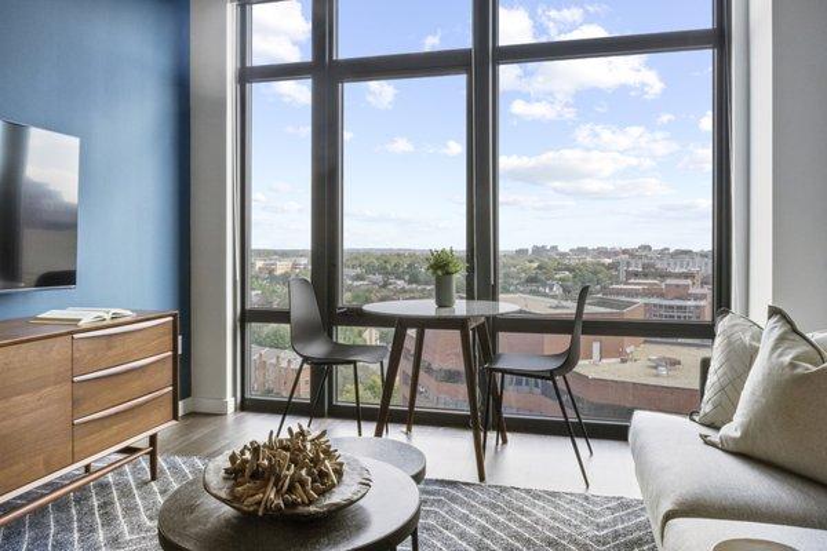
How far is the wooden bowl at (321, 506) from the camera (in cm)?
129.6
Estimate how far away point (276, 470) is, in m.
1.314
